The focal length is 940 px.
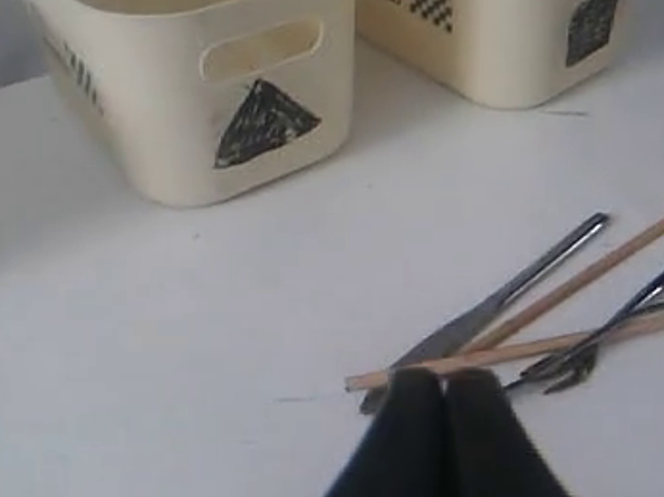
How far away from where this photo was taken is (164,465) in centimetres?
46.7

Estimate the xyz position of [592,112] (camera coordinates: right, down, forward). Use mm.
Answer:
(193, -101, 684)

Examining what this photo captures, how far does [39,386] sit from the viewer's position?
0.511 m

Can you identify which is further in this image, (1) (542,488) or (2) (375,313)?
(2) (375,313)

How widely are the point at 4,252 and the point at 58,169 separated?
0.084m

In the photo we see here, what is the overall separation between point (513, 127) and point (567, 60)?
6.5 centimetres

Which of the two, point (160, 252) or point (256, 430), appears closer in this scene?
point (256, 430)

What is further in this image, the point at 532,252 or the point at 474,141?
the point at 474,141

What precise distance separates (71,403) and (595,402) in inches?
10.41

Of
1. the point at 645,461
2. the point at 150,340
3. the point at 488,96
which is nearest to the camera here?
the point at 645,461

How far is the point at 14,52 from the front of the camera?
78.8cm

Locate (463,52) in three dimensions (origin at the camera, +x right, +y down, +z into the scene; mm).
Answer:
(95, -142, 674)

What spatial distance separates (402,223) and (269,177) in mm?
95

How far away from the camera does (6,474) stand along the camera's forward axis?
0.470 metres

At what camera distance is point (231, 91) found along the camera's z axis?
561 millimetres

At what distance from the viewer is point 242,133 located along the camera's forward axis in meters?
0.586

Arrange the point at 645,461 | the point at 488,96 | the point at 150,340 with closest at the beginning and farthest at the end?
the point at 645,461, the point at 150,340, the point at 488,96

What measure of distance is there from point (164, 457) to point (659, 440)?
238 millimetres

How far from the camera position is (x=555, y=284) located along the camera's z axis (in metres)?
0.542

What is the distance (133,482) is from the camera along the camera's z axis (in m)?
0.460

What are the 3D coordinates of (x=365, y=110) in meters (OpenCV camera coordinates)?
(0.025, -0.104, 0.705)

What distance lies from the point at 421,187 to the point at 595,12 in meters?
0.188

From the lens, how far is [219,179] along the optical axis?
23.69 inches
